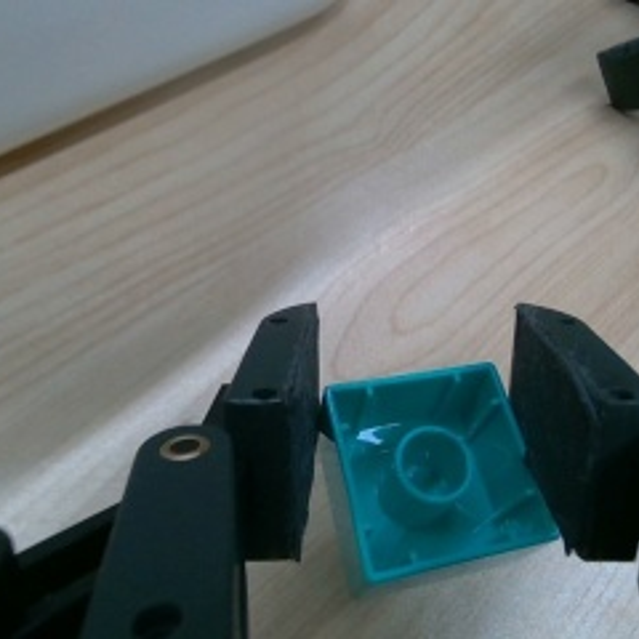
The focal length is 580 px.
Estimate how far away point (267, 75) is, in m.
0.198
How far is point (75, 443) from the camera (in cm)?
12.9
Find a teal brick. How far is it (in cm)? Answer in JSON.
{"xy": [429, 472], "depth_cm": 9.6}
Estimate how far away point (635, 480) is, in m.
0.075
